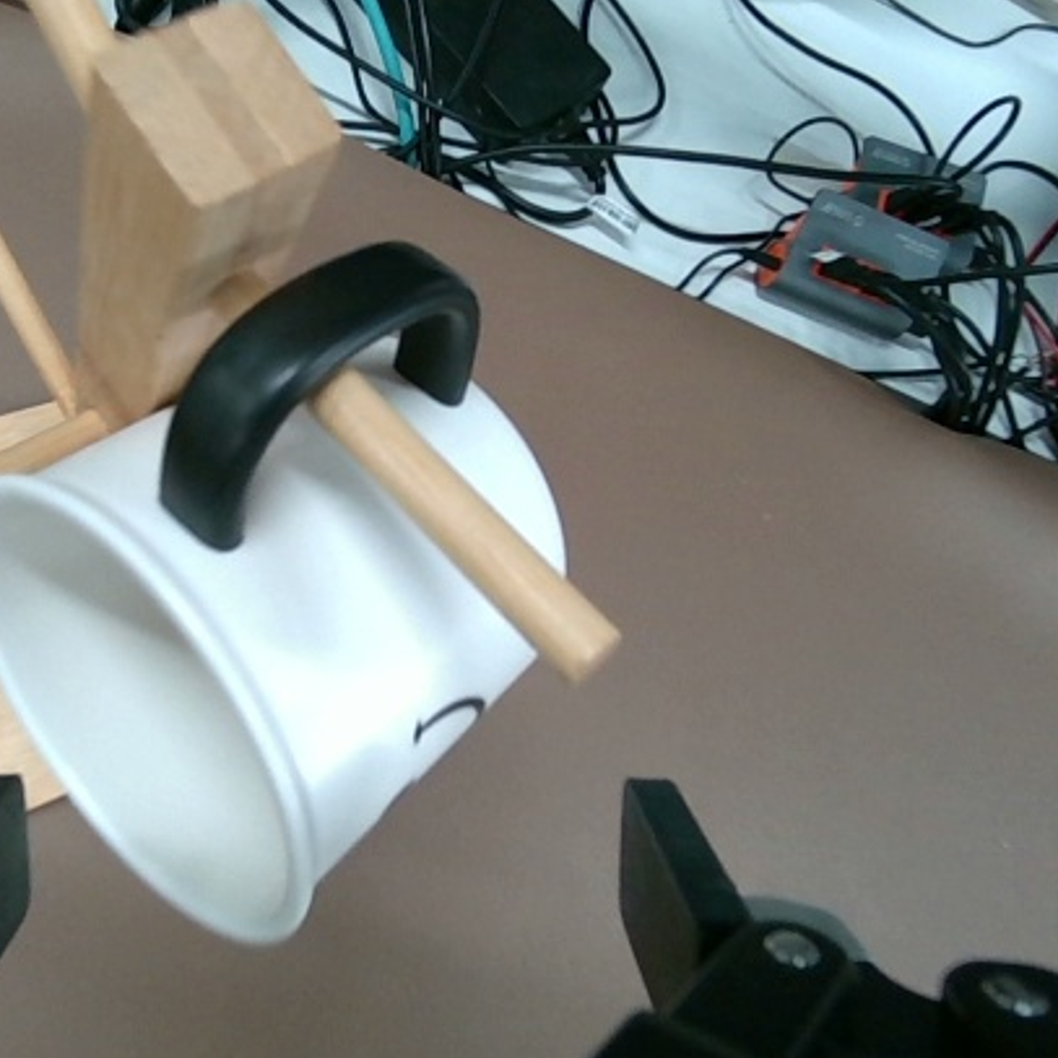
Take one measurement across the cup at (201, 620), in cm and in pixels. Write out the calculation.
Physical size ~ 8.1 cm
Opposite edges: (55, 467), (383, 811)
Size in pixels = sqrt((383 - 55)**2 + (811 - 467)**2) = 475 px
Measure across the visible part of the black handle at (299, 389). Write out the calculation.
Physical size ~ 5.7 cm
Opposite edges: (162, 478), (463, 283)
Size in pixels = sqrt((463 - 162)**2 + (478 - 283)**2) = 359 px
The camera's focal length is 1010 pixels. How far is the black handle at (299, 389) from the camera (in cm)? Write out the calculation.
Distance = focal length * physical size / size in pixels = 1010 * 5.7 / 359 = 16.0 cm
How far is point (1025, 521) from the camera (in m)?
0.607
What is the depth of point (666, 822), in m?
0.135
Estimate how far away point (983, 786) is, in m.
0.543
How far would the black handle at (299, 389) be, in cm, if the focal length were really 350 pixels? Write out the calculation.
Distance = focal length * physical size / size in pixels = 350 * 5.7 / 359 = 5.6 cm
